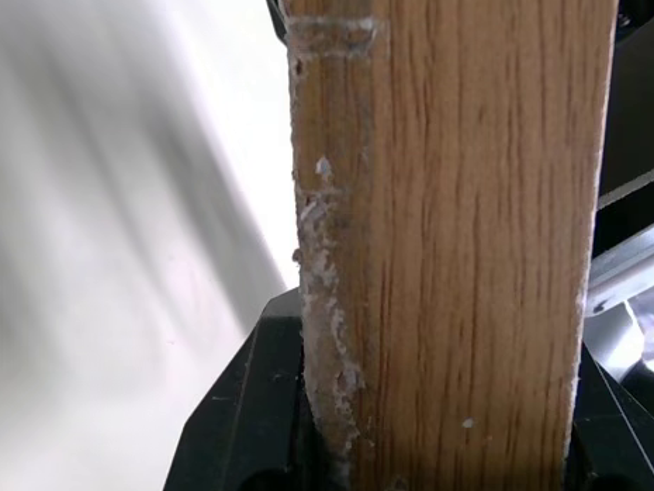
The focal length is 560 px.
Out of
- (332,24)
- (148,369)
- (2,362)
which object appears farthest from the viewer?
(148,369)

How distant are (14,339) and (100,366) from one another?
3.1cm

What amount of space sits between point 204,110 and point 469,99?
10.98 inches

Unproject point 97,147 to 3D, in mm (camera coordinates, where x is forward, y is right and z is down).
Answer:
(216, -88, -38)

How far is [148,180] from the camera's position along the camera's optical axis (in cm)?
24.0

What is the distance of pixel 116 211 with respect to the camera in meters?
0.212

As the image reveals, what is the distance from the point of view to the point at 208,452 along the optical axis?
6.2 centimetres

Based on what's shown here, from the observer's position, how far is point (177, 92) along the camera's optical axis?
0.294m

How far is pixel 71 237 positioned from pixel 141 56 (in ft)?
0.408

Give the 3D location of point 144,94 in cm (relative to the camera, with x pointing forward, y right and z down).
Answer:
(26.3, -8.5, -7.0)

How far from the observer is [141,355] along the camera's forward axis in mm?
197

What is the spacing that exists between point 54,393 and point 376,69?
14.4 centimetres

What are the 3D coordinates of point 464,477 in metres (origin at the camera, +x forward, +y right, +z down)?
(0.060, 0.015, 0.026)

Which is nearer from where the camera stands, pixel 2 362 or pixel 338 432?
pixel 338 432

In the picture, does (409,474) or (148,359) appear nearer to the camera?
(409,474)

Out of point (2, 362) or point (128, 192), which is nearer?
point (2, 362)

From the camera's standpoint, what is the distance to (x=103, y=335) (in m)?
0.183

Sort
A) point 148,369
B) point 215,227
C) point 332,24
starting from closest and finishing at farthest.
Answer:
point 332,24, point 148,369, point 215,227

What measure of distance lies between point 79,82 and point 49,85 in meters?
0.019

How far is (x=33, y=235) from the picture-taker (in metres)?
0.171

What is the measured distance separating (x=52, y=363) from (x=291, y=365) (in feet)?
0.385

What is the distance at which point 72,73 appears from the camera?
8.59 inches

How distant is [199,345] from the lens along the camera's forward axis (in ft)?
0.759
